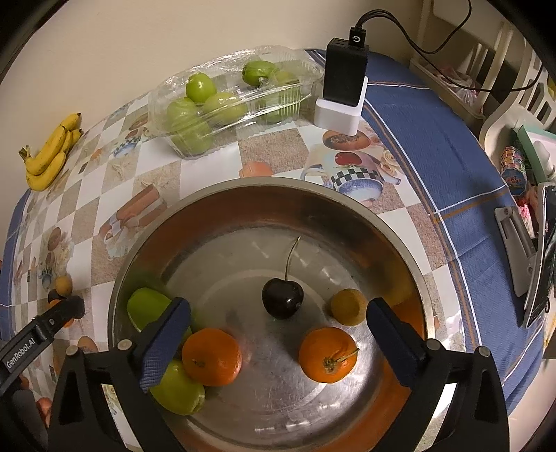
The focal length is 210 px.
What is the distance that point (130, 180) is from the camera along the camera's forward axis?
205mm

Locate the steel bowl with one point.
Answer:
(264, 209)

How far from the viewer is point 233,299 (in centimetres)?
15.1

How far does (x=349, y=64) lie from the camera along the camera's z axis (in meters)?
0.132

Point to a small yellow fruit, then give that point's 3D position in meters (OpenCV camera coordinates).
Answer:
(348, 307), at (0.045, 0.043, 0.124)

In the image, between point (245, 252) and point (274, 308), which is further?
point (245, 252)

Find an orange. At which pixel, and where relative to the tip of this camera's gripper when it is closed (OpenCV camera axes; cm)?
(212, 356), offset (-3.9, 3.2, -2.2)

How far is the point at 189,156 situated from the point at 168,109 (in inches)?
2.77

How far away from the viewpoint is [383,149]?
0.621 ft

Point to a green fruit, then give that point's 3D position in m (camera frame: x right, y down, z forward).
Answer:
[146, 308], at (-0.090, 0.048, 0.122)

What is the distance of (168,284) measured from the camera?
0.155 m

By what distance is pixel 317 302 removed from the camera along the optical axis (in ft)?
0.474

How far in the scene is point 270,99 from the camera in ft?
0.571

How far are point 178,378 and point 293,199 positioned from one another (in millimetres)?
147

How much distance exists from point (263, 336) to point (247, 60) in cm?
31.9

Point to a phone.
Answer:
(542, 254)

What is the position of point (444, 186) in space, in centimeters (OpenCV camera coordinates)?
(17.7, -5.5, 16.8)

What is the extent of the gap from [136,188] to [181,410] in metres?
0.221

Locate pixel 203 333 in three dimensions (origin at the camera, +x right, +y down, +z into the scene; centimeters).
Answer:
(-4.7, 6.0, 11.9)

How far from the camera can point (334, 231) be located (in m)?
0.148

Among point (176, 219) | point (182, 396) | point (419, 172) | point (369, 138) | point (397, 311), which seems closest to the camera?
point (182, 396)

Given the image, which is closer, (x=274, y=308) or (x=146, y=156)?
(x=274, y=308)
